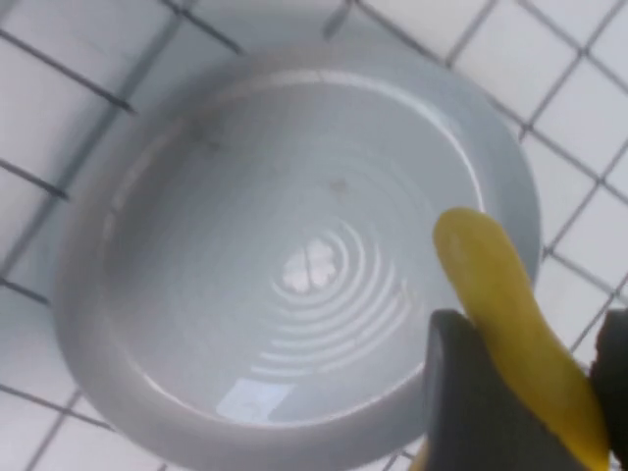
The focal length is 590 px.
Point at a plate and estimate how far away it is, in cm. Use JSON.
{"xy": [196, 244], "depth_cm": 22.9}
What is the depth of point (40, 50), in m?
0.204
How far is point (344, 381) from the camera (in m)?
0.258
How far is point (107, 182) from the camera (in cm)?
21.2
